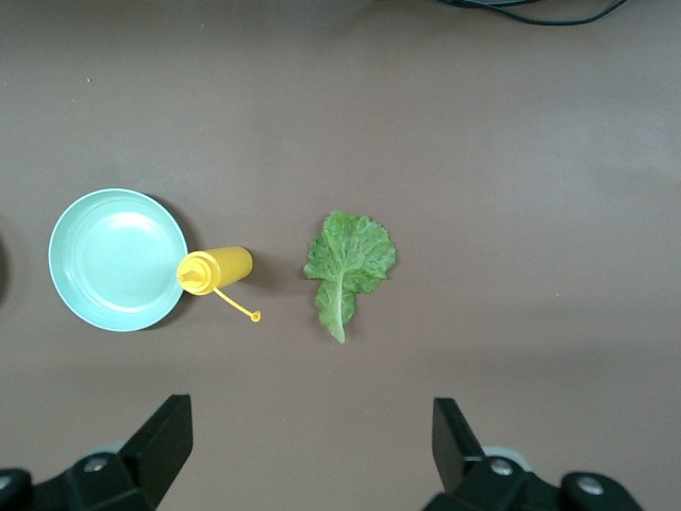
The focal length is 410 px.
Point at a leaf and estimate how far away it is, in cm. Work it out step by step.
Location: (351, 256)
Edge pixels: (317, 306), (373, 221)
Apparent size = sqrt((373 - 317)**2 + (306 - 221)**2) = 102 px
Physical size ~ 13.7 cm
Depth = focal length * physical size / apparent size = 410 * 13.7 / 102 = 55.1 cm
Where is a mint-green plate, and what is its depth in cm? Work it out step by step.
Location: (117, 244)
Edge pixels: (107, 329), (125, 189)
Apparent size = sqrt((125 - 107)**2 + (329 - 189)**2) = 141 px
Physical size ~ 19.8 cm
Depth = focal length * physical size / apparent size = 410 * 19.8 / 141 = 57.6 cm
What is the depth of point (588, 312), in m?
0.557
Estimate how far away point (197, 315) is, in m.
0.592
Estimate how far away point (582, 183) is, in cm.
54.4
